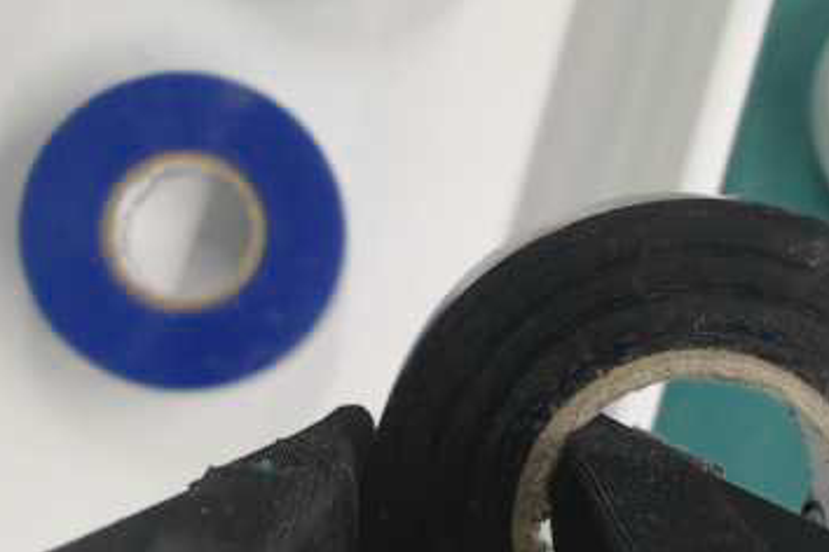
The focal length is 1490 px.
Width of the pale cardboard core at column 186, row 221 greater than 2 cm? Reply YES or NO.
YES
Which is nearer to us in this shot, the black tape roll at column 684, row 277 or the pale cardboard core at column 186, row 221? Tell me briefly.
Looks like the black tape roll.
